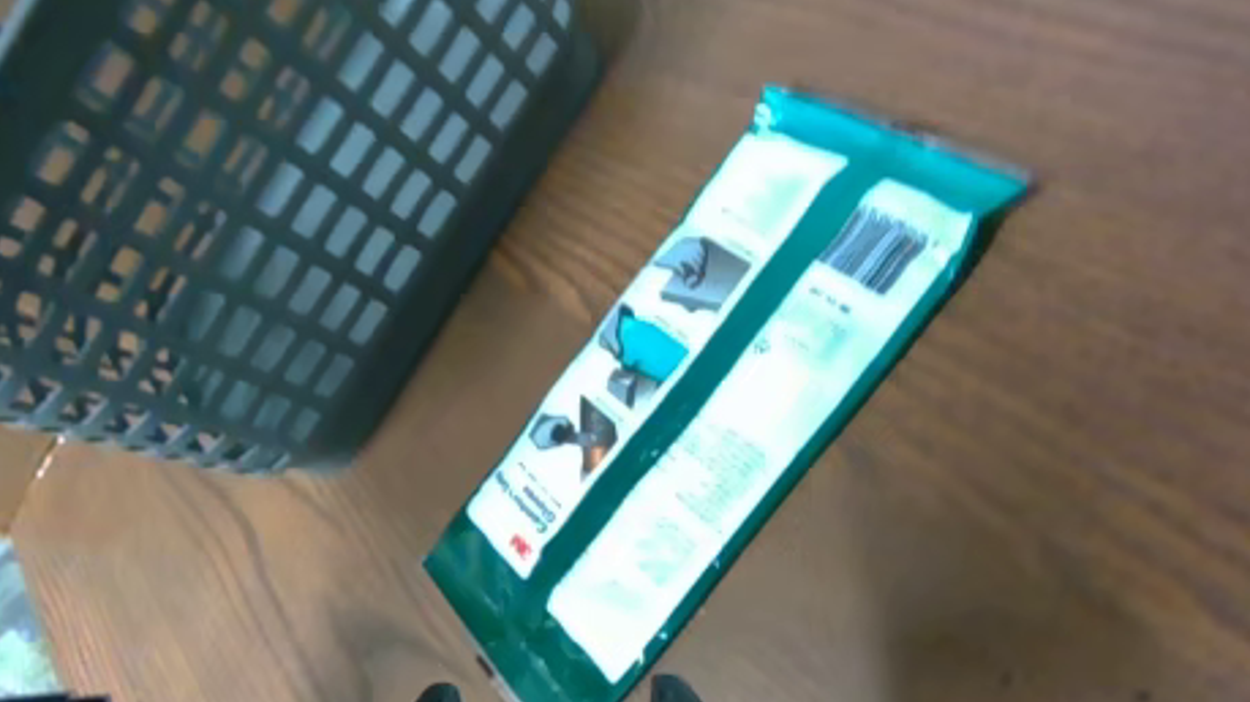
> To slide the barcode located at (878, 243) toward the centre of the photo, which side of it should you push on, left or right?
Right
> If the barcode slid sideways at a constant speed, which way, left or right, would get it out of the photo sooner?
Right
> If I'm setting the barcode down, will it need more room than the pale green packet located at (793, 287)?
No
> Would a photo of the pale green packet located at (793, 287) taken from the same distance as one of the barcode show it larger?
Yes
